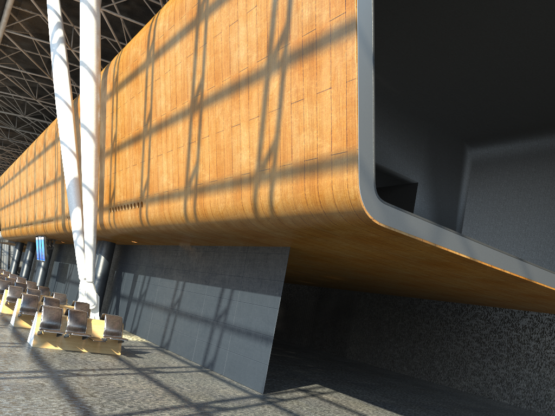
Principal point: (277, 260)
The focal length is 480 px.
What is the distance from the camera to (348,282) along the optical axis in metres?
16.4

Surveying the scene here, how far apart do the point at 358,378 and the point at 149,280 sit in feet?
24.7

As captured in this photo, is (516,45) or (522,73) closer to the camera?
(516,45)

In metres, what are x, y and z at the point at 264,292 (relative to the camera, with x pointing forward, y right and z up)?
(10.28, -0.29, -0.71)

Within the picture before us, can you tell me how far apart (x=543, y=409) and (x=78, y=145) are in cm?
1799

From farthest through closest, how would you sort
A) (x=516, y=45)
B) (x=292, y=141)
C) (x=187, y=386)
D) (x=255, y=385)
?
(x=516, y=45), (x=255, y=385), (x=187, y=386), (x=292, y=141)

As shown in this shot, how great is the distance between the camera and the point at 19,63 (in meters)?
38.1

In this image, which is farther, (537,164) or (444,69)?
(537,164)

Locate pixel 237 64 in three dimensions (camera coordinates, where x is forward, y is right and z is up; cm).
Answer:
(804, -67, 330)

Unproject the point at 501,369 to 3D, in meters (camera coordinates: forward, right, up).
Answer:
(16.52, 7.73, -3.78)

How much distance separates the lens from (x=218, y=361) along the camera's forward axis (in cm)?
1119

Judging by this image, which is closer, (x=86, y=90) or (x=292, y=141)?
(x=292, y=141)

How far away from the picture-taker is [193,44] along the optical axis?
30.6 feet

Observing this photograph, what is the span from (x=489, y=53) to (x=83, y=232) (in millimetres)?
13109

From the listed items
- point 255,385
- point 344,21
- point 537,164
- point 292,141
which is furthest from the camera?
point 537,164

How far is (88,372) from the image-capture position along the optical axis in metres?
8.56

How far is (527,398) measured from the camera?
1562 cm

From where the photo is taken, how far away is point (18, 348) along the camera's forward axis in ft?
31.5

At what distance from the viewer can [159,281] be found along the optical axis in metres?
15.1

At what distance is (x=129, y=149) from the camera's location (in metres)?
12.7

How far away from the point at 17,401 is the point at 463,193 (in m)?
15.4

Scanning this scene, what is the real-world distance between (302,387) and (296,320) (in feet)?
47.6

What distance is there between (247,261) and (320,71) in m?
5.52
